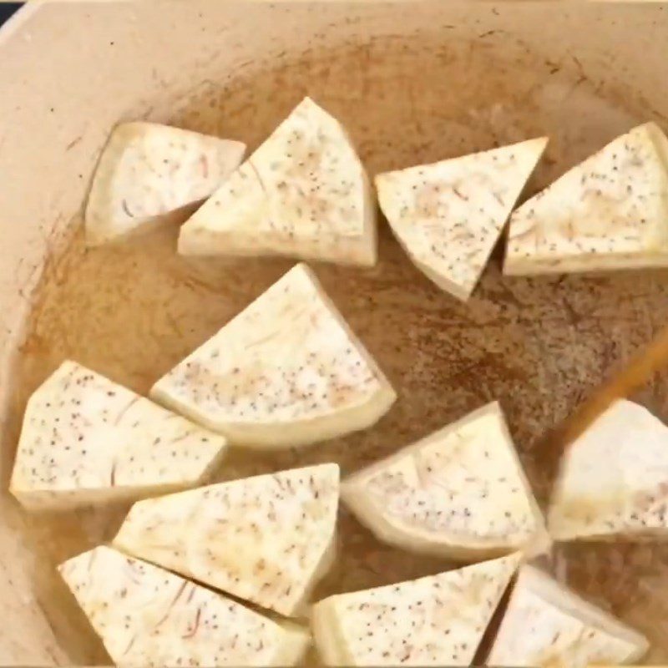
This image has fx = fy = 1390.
What's the spatial distance between the spot at pixel x=78, y=278 and the spot at pixel x=265, y=418 (centimetres)? No need to be exact. Don't use digits.
seven centimetres
What's the spatial distance between the spot at pixel x=464, y=503 and the spot at pixel x=257, y=422 (centimetres)? No need to be exact. Don't use digits.
six centimetres
Tell me how far into the scene the pale yellow taro wedge at pixel x=280, y=371 sits, measured from the camera. Answer in centimetres. No need to be exact. Don't use digits.
thirty-six centimetres
So how far away from us is the spot at pixel x=265, y=418 in this picture (centimetres)? No need to be exact. Don't use digits.
thirty-six centimetres
Work out how far the spot at pixel x=464, y=503 is from the camera's viewpoint. Answer in centimetres. No need to be exact. Don't use digits.
thirty-five centimetres
What's the depth of the spot at pixel x=257, y=422 in this frame (centimetres)? No need to be exact. Don't use digits.
thirty-six centimetres
From this vantage point, how far off is the spot at pixel x=78, y=278 (centimetres)? No need to be exact. Don't use digits.
thirty-eight centimetres
